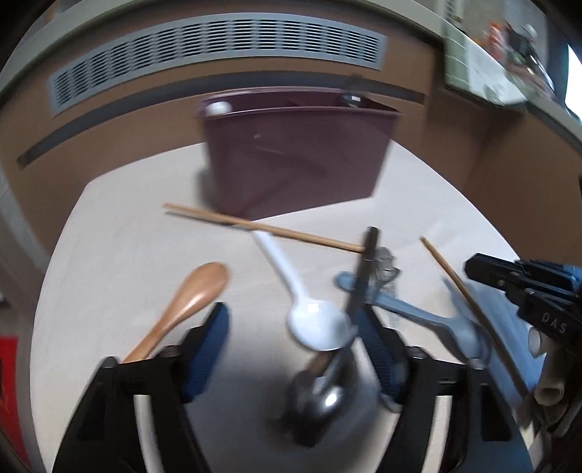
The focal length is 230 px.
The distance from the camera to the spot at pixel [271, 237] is 8.0in.
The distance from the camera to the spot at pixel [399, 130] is 17.3in.
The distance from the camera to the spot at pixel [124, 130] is 10.4in.
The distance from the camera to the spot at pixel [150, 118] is 10.7in.
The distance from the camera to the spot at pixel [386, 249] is 7.8in.
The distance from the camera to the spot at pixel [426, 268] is 7.2in.
